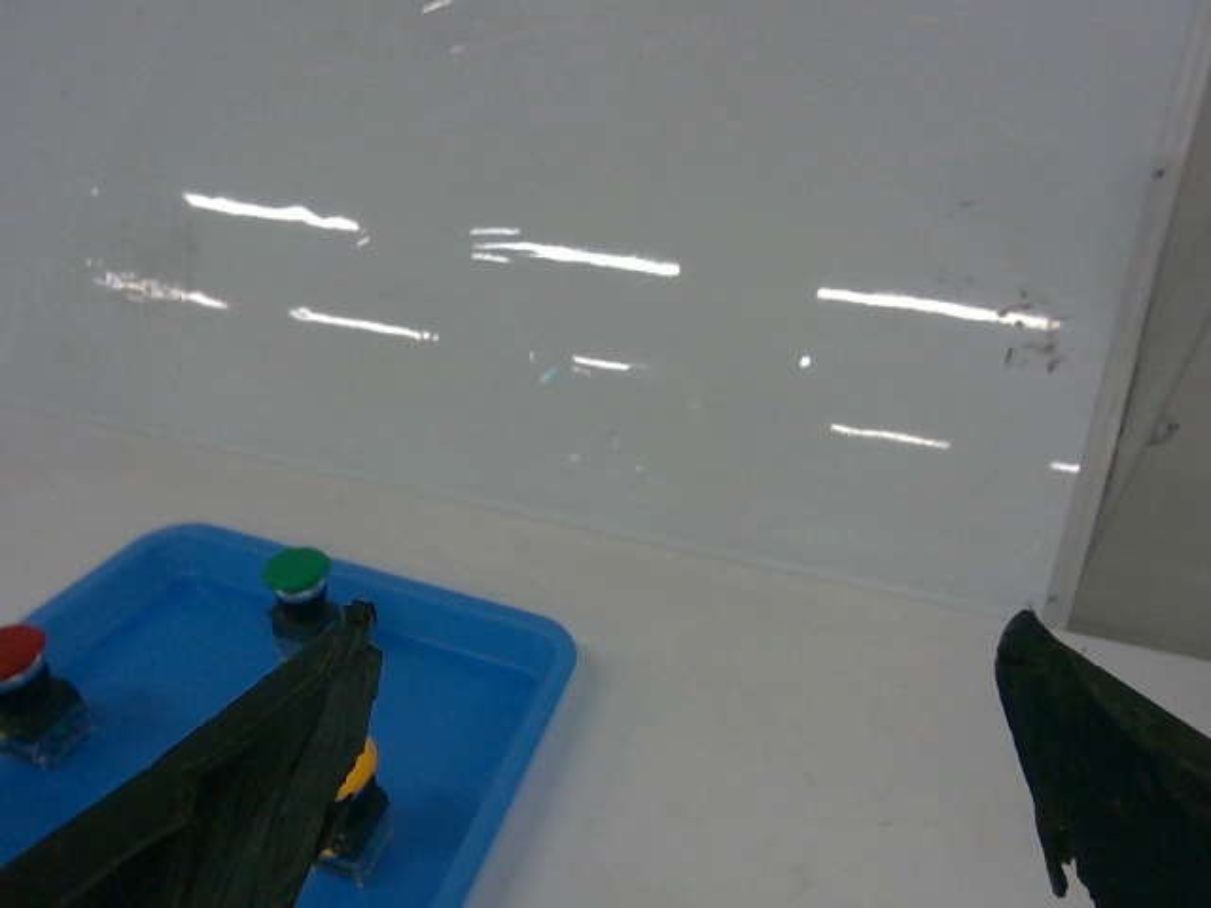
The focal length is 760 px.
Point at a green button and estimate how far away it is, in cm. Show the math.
Position in the image: (296, 568)
Edges: (263, 570), (328, 570)
Size in pixels = 328 − 263 = 65 px
Real size ≈ 3.7 cm
Depth = focal length × real size / size in pixels = 760 × 3.7 / 65 = 43.3 cm
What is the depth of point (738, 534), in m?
0.613
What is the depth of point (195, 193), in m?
0.672
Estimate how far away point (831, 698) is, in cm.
48.6
